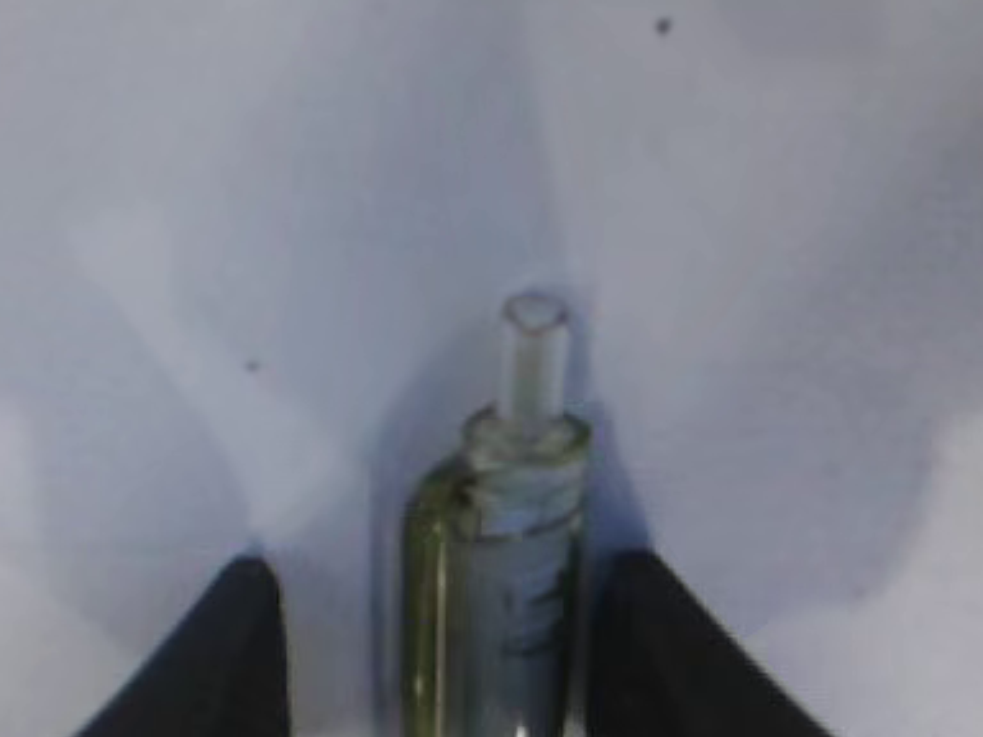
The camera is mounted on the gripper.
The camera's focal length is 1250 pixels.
For alignment with the yellow-green pen at <495, 633>, what lateral step should the arm take? Use a full sentence.
Answer:
Laterally, the yellow-green pen at <495, 633> lies away from the gripper tips by 0.2 inches to the right.
